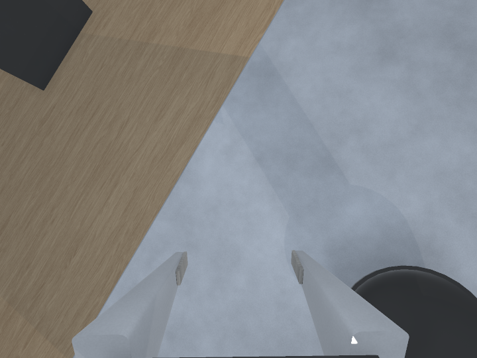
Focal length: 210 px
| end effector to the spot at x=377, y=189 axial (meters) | 0.06 |
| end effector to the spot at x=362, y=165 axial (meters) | 0.07 |
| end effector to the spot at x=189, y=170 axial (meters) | 0.10 |
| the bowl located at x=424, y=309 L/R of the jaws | right |
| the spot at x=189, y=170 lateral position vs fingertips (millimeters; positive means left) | 56 |
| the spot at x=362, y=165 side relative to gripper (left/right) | right |
